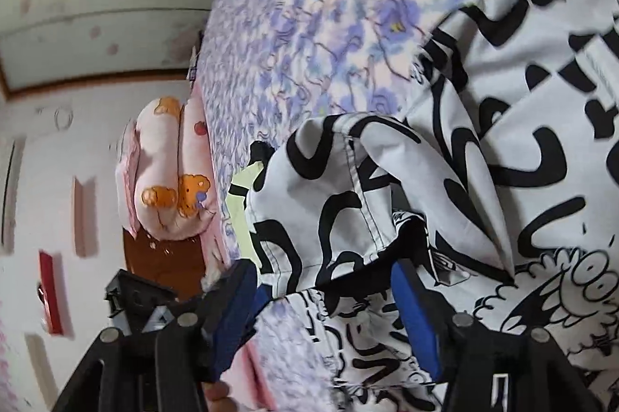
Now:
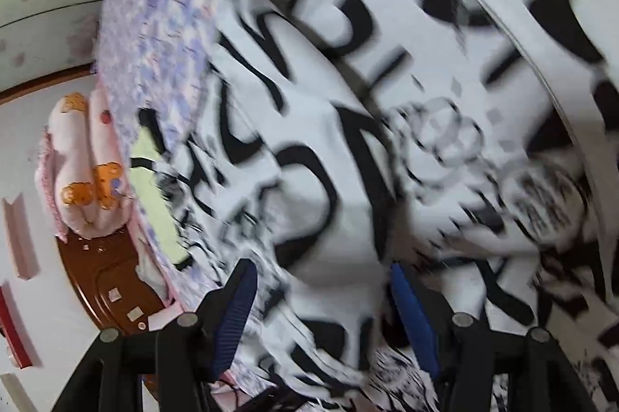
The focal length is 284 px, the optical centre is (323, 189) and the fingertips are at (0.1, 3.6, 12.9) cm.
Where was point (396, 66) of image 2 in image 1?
[572, 213]
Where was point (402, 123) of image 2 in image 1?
[566, 262]
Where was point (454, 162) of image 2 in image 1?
[594, 300]
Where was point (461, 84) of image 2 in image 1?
[617, 242]
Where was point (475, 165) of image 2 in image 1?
[607, 305]
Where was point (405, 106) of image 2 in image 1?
[573, 249]
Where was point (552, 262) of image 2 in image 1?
out of view
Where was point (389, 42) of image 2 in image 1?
[572, 188]
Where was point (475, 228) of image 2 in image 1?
[592, 349]
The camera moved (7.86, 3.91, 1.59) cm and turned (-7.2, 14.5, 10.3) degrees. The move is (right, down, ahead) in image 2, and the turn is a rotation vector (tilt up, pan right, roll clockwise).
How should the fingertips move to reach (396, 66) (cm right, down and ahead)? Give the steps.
In image 1: (572, 213)
Lens distortion: large, but it has little effect on this depth
Corrected for the turn = (572, 213) rotated by (7.2, -14.5, -10.3) degrees = (465, 144)
Parallax in y = 144 − 66 = 78 px
Pixels from centre = 144 − 189 = -45 px
Depth = (focal length × move down − pixels from centre × move ahead) / parallax = (284 × 3.91 − (-45) × 1.59) / 78 = (1110.44 − (-71.55)) / 78 = 1181.99 / 78 = 15.2 cm
Right of the camera ≈ 4.3 cm
Down from the camera ≈ -7.2 cm
From the fingertips = (right, down, depth) − fingertips = (4.3, -7.2, 15.2) − (0.1, 3.6, 12.9) = (4.2, -10.8, 2.3) cm
Would closing now pinch that exact spot? no
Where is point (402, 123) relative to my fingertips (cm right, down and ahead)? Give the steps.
In image 1: (566, 262)
Lens distortion: too large to triangulate
Estimated depth ≈ 15.6 cm
Right of the camera ≈ 4.5 cm
Down from the camera ≈ -3.8 cm
From the fingertips = (right, down, depth) − fingertips = (4.5, -3.8, 15.6) − (0.1, 3.6, 12.9) = (4.4, -7.4, 2.7) cm
Would closing now pinch that exact spot? no
